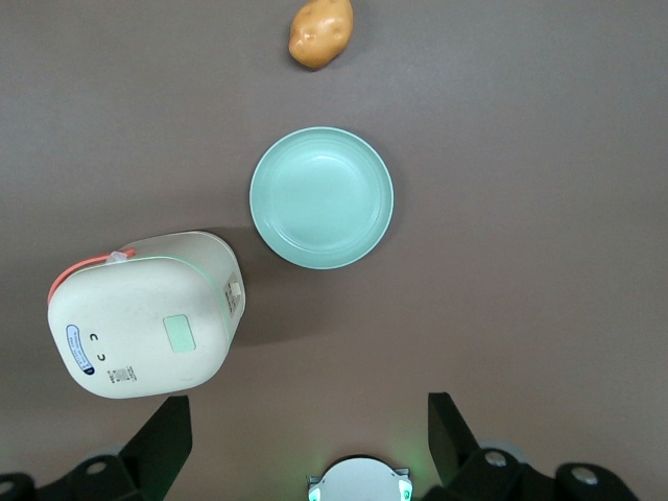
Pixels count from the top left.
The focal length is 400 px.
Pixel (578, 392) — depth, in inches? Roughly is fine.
27 in.
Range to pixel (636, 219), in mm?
600 mm.
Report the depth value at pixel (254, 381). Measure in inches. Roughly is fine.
26 in.
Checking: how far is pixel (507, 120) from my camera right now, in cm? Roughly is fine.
55 cm.
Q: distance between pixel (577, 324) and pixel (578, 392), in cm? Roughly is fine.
14 cm.
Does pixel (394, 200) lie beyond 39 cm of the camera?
Yes.
